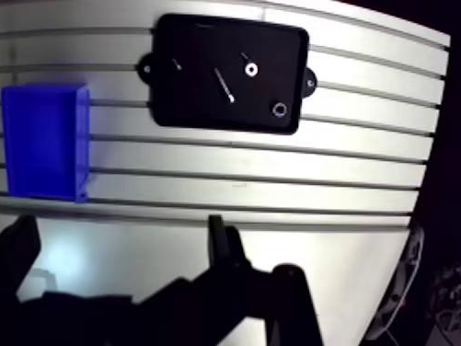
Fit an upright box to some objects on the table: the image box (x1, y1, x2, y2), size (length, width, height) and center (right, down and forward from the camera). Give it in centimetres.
1. black plastic tray: [137, 14, 317, 134]; [23.0, 15.0, 1.6]; [0.1, -13.0, 45.6] cm

